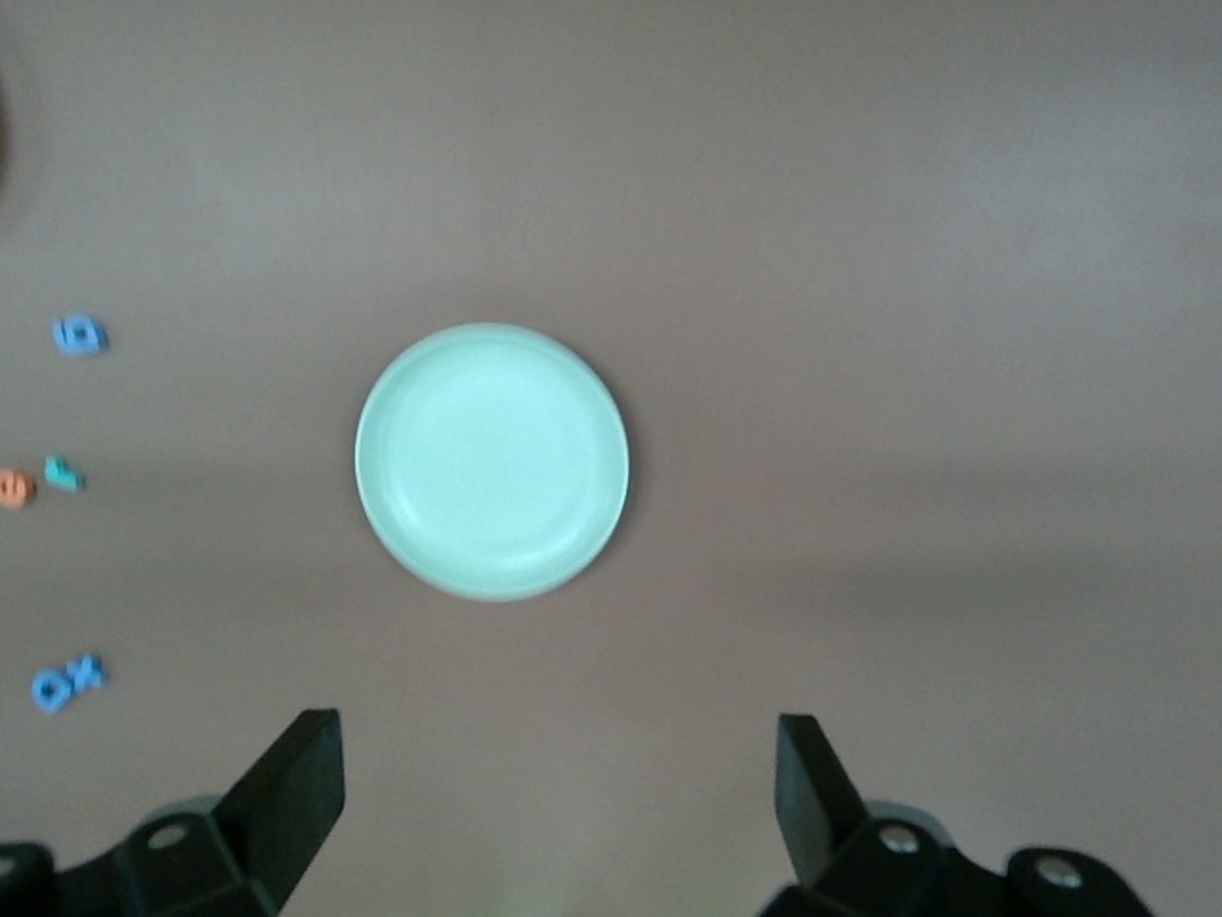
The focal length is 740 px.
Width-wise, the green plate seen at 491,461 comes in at 20.1 centimetres.
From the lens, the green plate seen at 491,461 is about 55.2 centimetres away.
